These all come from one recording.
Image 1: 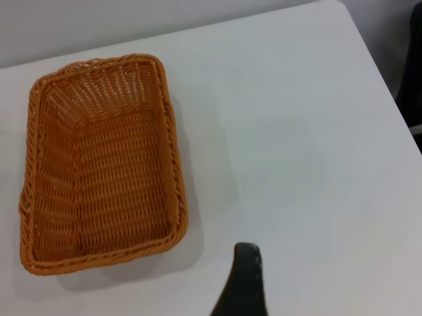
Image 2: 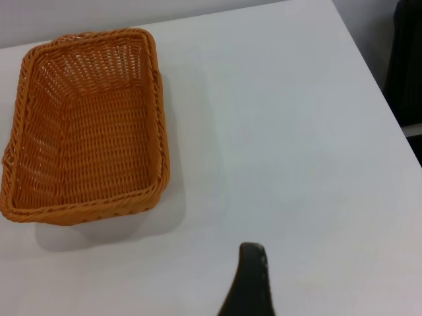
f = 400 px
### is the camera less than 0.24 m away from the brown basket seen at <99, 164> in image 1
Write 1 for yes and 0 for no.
0

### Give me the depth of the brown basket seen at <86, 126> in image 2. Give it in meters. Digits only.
0.610

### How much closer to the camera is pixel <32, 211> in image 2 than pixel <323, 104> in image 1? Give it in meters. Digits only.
0.176

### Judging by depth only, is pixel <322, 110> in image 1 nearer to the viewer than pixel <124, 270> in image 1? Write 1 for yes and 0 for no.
0

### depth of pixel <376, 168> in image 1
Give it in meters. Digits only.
0.550

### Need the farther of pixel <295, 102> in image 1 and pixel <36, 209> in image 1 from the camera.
pixel <295, 102> in image 1

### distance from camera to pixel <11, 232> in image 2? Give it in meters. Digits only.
0.527

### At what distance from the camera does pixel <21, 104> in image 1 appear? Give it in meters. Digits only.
0.680

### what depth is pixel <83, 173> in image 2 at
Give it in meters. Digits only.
0.558

